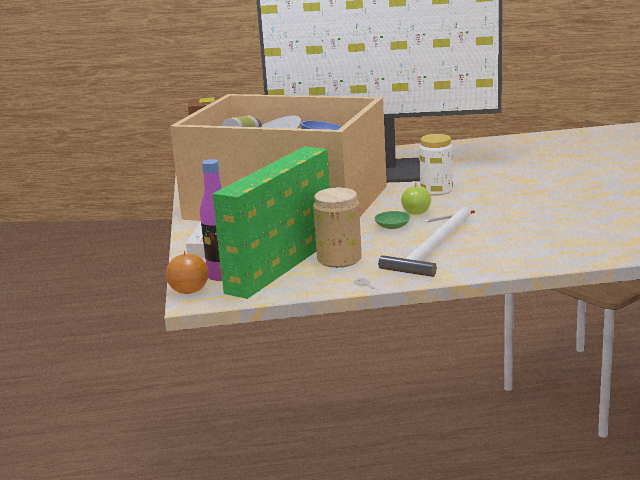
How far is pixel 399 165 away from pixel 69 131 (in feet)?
9.388

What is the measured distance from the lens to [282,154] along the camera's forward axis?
79.43 inches

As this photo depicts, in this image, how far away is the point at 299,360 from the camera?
345.6 cm

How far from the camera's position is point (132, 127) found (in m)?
4.782

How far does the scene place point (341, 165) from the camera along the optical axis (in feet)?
6.495

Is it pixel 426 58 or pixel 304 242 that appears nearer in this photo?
pixel 304 242

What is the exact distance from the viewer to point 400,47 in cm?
227.3

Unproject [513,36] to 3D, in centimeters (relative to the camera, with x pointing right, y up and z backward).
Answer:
(89.5, 94.1, -438.7)

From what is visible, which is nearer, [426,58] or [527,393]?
[426,58]

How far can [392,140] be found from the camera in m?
2.370

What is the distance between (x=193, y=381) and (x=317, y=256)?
1.623m

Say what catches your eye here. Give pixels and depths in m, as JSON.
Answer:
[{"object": "box", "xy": [269, 220], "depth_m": 1.770}, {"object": "jar", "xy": [337, 227], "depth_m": 1.816}]

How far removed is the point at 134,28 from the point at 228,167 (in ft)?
9.022

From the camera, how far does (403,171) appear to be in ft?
7.748

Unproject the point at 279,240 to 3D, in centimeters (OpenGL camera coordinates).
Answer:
(-7.7, -0.1, -181.0)

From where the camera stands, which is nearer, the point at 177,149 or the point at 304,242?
the point at 304,242

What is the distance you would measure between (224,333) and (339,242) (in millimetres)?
1945

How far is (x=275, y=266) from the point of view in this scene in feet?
5.941
